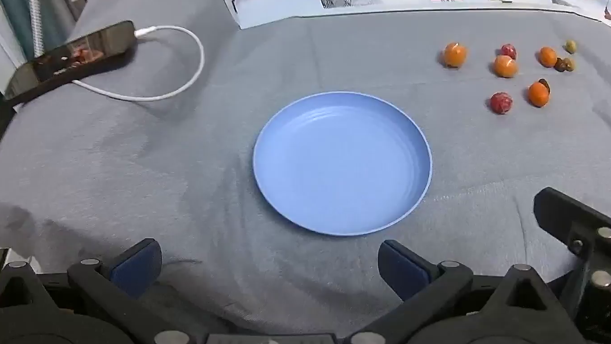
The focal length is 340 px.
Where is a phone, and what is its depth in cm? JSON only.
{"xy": [106, 49], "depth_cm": 29.8}
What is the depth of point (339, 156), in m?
0.385
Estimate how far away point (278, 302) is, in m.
0.301
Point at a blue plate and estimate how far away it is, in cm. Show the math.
Position in the image: (343, 164)
Opposite edges: (252, 163), (431, 163)
Span in pixels = 431 - 252 = 179 px
Physical span ≈ 20.1 cm
Depth = focal length · physical span / span in pixels = 340 · 20.1 / 179 = 38.2 cm
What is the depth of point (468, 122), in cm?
39.6
